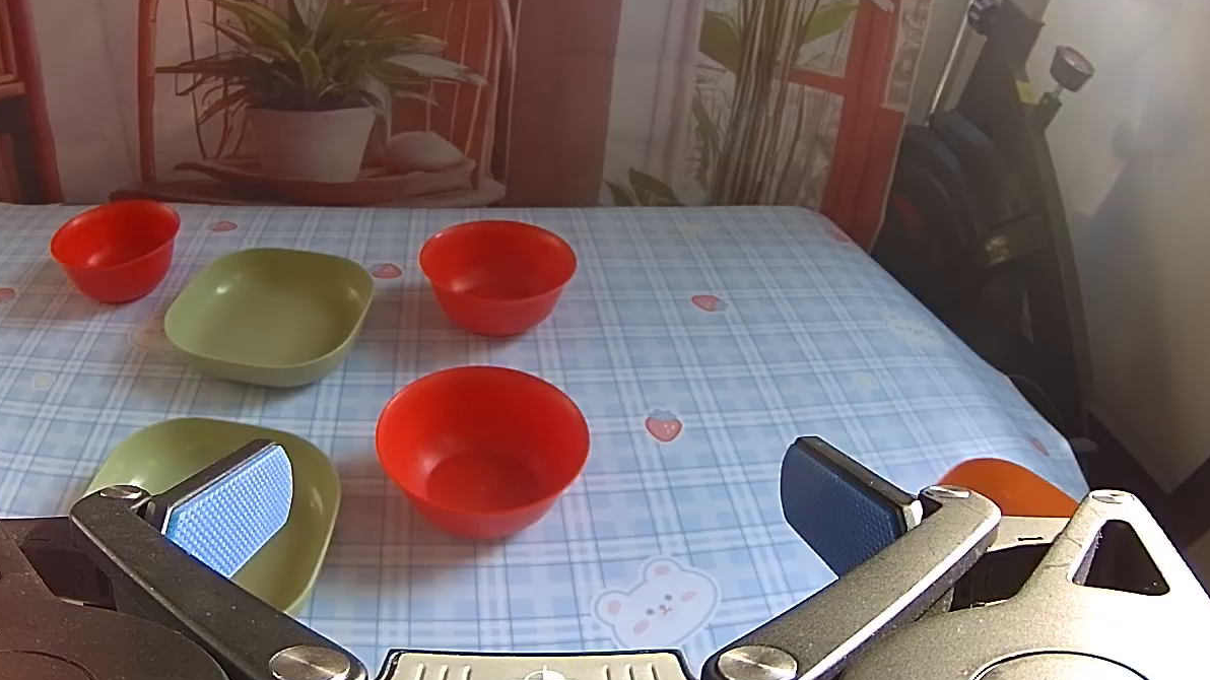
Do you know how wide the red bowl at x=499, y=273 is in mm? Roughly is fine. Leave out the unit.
110

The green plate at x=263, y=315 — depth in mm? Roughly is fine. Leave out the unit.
560

